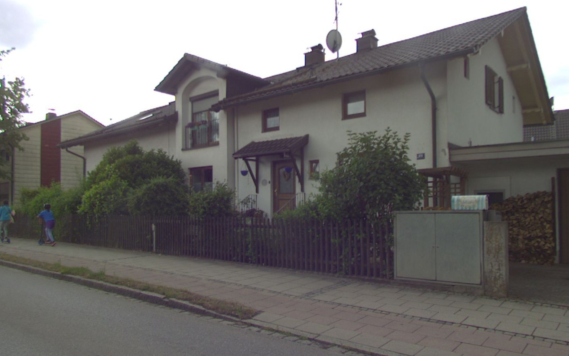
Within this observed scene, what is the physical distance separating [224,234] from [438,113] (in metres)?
6.24

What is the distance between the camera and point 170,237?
11.1 metres

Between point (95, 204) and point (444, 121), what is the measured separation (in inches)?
416

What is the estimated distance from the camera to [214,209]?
10.4 m

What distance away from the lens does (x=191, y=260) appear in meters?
10.3

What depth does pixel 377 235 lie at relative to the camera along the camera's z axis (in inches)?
303

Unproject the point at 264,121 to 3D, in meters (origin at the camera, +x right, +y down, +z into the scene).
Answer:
(-0.74, -1.93, 15.32)

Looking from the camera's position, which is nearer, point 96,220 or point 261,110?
point 96,220

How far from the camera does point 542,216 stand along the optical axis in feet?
35.8

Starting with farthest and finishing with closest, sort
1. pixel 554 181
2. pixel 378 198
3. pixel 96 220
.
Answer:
pixel 96 220 > pixel 554 181 > pixel 378 198

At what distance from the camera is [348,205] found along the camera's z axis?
8.27 meters

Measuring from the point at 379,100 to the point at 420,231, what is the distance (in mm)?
6082

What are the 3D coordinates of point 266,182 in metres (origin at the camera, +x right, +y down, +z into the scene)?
(-0.62, 0.15, 14.94)

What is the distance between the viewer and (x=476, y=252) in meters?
6.75

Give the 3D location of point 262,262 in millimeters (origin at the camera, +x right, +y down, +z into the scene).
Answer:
(-521, 1896, 9904)

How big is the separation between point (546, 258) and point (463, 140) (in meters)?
3.47

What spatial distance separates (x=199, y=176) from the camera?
17.5 metres

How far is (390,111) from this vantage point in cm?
1235

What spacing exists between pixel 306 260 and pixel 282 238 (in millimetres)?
937

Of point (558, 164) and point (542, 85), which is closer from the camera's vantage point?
point (558, 164)

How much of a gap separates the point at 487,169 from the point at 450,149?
4.67ft

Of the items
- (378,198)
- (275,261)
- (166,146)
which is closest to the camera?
(378,198)

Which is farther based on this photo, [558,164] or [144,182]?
[144,182]
